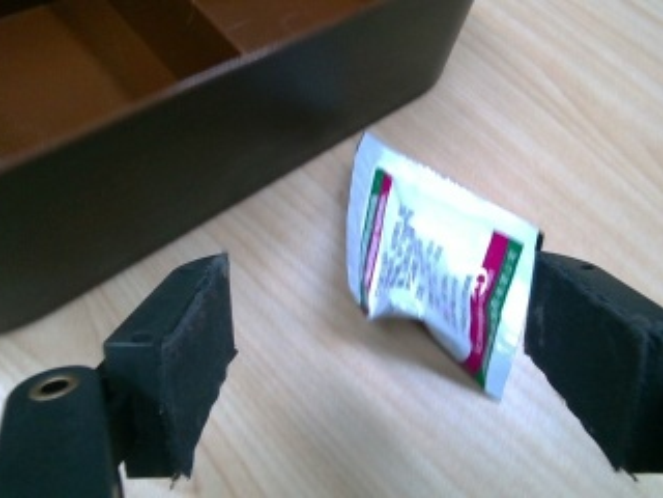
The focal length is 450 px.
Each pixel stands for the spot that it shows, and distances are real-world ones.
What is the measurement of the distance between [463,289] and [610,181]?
0.099 meters

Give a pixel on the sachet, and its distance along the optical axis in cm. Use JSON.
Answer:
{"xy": [431, 264], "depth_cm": 15.6}

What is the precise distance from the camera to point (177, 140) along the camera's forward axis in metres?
0.117

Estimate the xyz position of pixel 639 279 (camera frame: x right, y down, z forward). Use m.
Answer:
(0.124, 0.012, 0.178)

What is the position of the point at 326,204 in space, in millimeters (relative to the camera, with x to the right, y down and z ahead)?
(-2, -17, 171)

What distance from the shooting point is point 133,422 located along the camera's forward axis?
0.066 metres

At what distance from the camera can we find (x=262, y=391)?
0.139 meters

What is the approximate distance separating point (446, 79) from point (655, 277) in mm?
124

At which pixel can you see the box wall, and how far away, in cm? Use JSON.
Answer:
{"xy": [173, 167], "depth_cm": 12.4}

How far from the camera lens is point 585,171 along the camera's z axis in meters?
0.199

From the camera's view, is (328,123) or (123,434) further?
(328,123)

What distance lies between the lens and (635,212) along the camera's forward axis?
0.192 meters

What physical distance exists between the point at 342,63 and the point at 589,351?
10.8cm

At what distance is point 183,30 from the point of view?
0.536 feet

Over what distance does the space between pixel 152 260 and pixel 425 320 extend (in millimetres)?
92

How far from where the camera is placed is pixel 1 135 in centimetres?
16.2

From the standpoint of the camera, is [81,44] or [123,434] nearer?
[123,434]

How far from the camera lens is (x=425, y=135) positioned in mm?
194

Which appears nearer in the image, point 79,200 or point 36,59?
point 79,200
